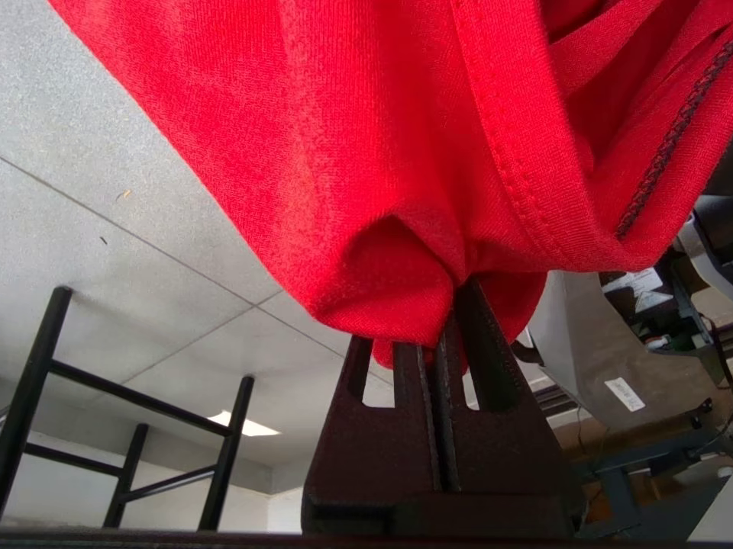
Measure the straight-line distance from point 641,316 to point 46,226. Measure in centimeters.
78.4
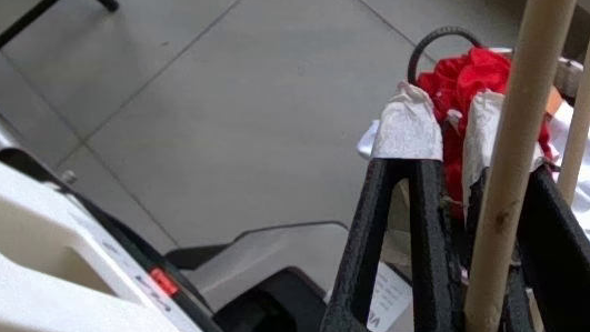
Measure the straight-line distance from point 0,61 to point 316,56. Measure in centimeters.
69.6
